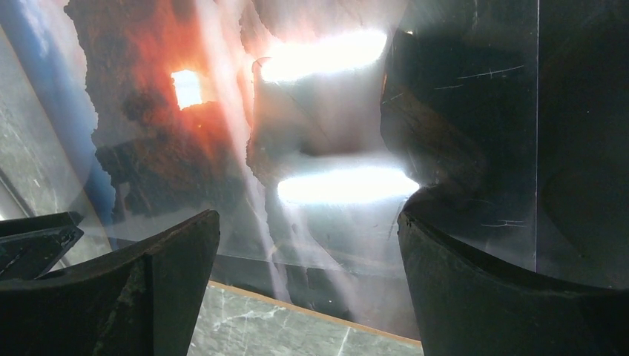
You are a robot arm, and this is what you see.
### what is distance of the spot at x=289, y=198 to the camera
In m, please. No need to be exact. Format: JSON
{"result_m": 0.18}

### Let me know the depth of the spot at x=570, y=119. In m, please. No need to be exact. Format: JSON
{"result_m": 0.11}

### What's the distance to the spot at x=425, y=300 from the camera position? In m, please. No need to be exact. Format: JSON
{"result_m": 0.11}

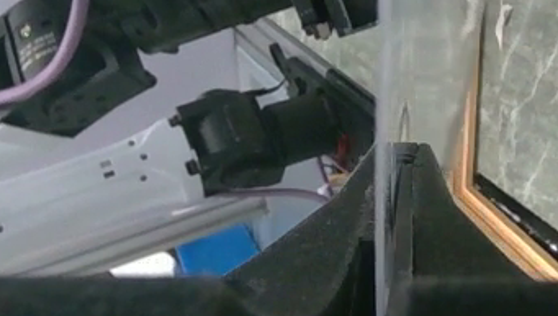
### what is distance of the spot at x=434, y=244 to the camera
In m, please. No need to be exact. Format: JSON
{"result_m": 0.09}

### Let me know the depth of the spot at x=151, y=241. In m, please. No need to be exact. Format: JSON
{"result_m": 0.96}

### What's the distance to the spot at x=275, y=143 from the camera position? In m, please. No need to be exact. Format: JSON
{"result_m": 0.67}

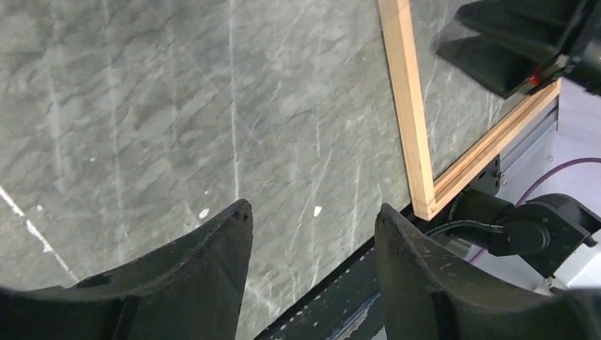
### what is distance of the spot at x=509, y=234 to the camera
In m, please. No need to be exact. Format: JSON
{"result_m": 0.40}

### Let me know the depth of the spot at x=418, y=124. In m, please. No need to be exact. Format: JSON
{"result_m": 0.37}

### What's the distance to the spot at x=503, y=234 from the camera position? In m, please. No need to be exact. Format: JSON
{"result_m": 0.41}

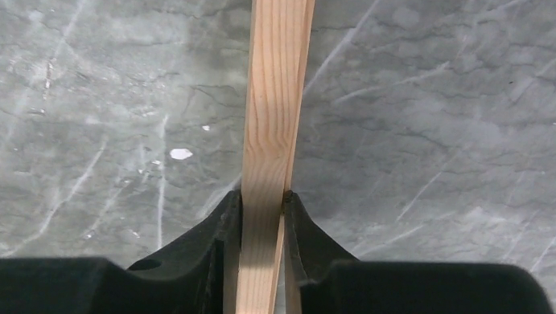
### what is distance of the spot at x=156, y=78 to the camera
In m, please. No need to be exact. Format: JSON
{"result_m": 0.12}

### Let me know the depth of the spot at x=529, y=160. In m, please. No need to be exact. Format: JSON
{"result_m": 0.16}

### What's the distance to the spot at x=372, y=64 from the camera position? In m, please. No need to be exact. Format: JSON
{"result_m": 0.13}

